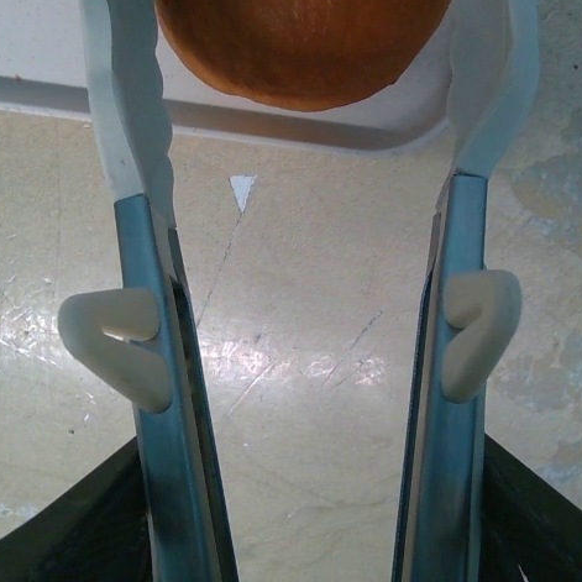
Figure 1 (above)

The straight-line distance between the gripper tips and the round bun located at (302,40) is four inches.
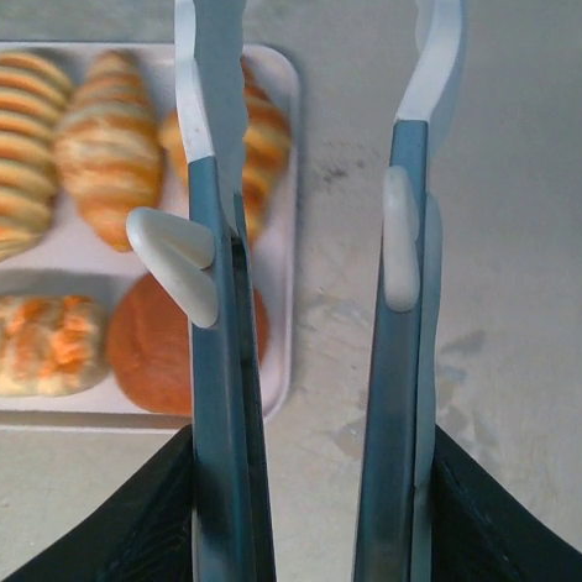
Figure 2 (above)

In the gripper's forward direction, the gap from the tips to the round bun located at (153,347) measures six inches.
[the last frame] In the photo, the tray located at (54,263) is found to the left of the gripper.
